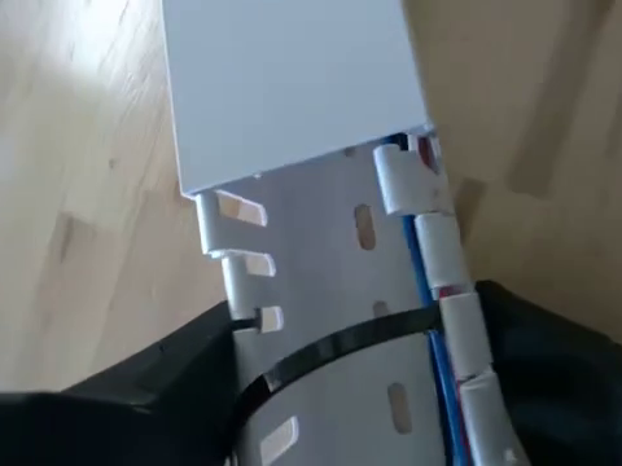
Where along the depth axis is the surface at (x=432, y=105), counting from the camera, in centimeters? 12.4 cm
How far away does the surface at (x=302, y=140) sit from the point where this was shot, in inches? 3.3 in
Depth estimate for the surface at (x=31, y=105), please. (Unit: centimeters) 20.2 cm
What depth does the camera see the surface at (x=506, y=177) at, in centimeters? 11.4 cm
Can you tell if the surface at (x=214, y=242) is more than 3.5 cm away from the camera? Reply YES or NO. YES
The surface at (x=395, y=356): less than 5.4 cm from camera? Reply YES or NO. NO
